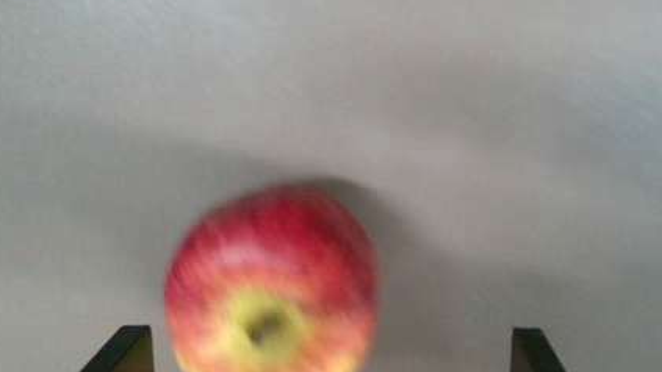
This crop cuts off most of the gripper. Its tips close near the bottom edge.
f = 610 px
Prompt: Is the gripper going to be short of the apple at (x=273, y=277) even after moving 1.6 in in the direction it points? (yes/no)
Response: No

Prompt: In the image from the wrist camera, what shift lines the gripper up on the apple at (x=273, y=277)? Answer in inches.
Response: Left by 0.7 in / up by 0.7 in

